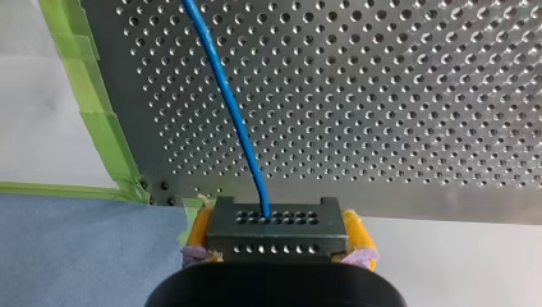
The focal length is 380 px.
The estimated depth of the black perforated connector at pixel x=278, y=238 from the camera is 4.4in.
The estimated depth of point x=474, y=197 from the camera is 17.6in.
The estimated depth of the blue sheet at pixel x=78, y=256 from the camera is 25.8in.
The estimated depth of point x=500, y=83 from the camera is 13.7in.
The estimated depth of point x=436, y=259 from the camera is 22.0in.
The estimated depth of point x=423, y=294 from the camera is 25.5in.
